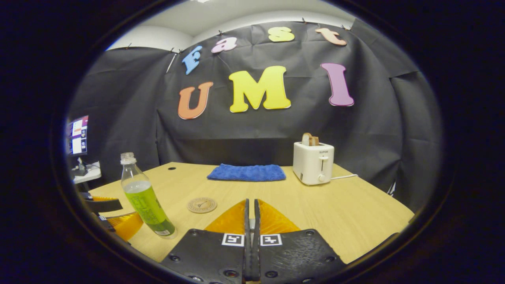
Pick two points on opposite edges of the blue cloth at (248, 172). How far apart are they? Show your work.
True size ≈ 34.3 cm
Edges: (211, 172), (284, 173)
Apparent size = √((284 − 211)² + (173 − 172)²) = 73 px
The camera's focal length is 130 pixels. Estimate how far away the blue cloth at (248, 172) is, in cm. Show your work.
Depth = focal length × true size ÷ apparent size = 130 × 34.3 ÷ 73 = 61.1 cm
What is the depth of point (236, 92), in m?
0.71
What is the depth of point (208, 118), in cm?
76.0
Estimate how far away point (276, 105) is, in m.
0.65
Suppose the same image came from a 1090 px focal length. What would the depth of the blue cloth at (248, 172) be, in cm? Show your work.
Depth = focal length × true size ÷ apparent size = 1090 × 34.3 ÷ 73 = 512.2 cm
